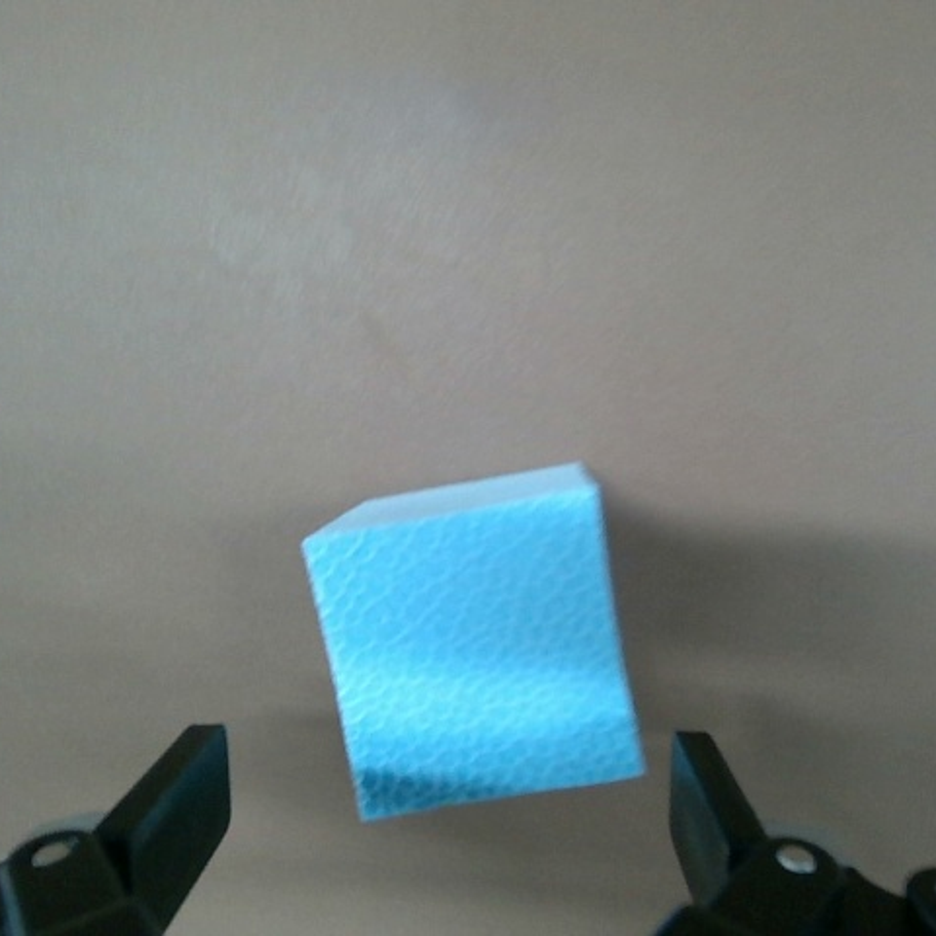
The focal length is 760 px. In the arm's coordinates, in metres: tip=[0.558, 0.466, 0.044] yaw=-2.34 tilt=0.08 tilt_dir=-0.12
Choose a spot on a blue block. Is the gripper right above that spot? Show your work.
Blue block: pixel (472, 644)
Going straight down, the gripper lands at: (456, 745)
Gap right in the picture ≈ 0.005 m
Gap up in the picture ≈ 0.027 m
Picture right, in the arm's axes = (cos(yaw), sin(yaw)) = (cos(-2.34), sin(-2.34)) = (-0.696, -0.718)
Picture up, in the arm's axes = (-sin(yaw), cos(yaw)) = (0.718, -0.696)
Move = gap right × picture right + gap up × picture up = 0.005 × (-0.696, -0.718) + 0.027 × (0.718, -0.696) = (0.016, -0.022) m
New position = tip + move = (0.558, 0.466) + (0.016, -0.022) = (0.574, 0.444) m
Length of the move = √(0.016² + (-0.022)²) = 0.027 m
Lined up (within 0.02 m)? 0.027 ≥ 0.02, so no
